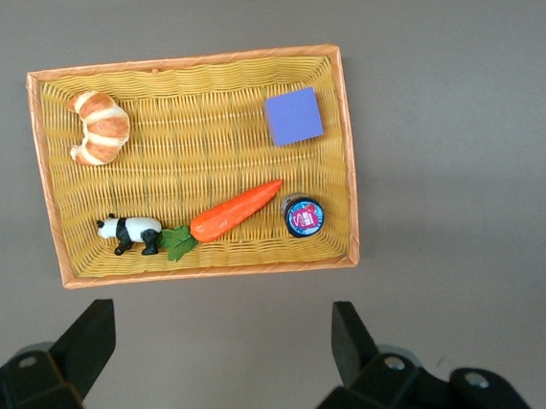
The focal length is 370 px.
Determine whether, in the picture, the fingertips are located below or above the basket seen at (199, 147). Below.
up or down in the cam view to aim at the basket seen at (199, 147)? Up.
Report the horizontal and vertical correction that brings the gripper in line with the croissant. Left by 0.171 metres, up by 0.114 metres.
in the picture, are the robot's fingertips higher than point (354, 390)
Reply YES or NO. YES.
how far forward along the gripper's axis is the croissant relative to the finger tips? Approximately 0.324 metres.
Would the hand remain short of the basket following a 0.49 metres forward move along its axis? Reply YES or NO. NO.
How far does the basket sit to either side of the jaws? Left by 0.056 metres.
